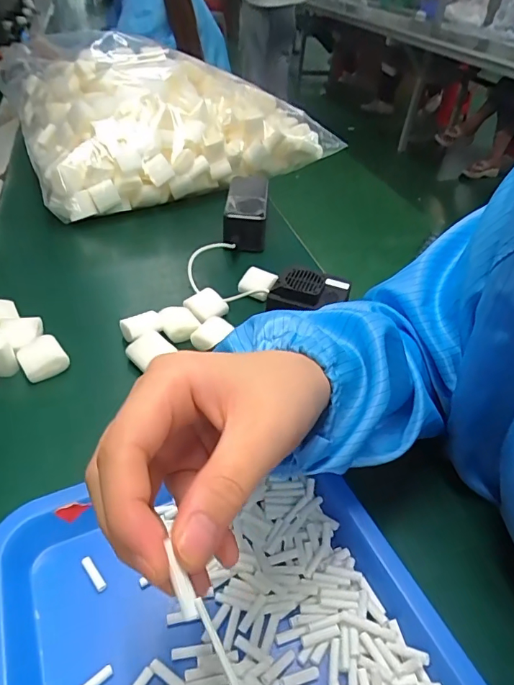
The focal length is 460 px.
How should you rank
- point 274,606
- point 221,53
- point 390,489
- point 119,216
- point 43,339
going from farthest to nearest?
point 221,53
point 119,216
point 43,339
point 390,489
point 274,606

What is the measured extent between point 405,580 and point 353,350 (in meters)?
0.143

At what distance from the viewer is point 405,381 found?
0.925ft

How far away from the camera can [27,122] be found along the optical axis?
75.7cm

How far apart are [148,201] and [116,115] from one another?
12.3 centimetres

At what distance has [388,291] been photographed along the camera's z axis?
12.88 inches

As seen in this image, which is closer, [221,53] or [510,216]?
[510,216]

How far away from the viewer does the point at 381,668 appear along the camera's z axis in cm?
24.6

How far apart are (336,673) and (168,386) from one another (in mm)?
199

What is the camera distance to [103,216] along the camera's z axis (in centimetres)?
64.4

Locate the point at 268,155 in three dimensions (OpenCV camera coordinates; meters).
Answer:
(0.018, -0.290, 0.715)

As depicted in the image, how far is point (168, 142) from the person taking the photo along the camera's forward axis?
2.231 ft

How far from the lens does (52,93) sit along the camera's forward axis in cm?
69.9

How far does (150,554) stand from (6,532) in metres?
0.193

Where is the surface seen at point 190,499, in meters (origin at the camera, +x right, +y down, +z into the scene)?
(-0.021, 0.050, 0.147)

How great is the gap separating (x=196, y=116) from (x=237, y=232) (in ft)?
0.734

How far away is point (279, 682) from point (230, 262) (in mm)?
447

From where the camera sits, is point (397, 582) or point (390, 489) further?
point (390, 489)

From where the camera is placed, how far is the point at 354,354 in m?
0.261

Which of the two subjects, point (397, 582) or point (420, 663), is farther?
point (397, 582)

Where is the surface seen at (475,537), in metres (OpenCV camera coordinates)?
(0.158, 0.141, 0.334)

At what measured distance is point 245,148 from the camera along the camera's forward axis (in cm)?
71.6

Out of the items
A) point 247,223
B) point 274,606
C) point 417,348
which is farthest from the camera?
point 247,223
